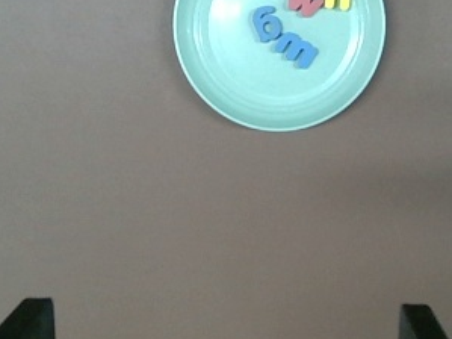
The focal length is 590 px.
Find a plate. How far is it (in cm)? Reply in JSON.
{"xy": [278, 14], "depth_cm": 57.3}
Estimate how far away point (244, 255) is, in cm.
61.0
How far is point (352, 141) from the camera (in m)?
0.591
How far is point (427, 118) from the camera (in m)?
0.587
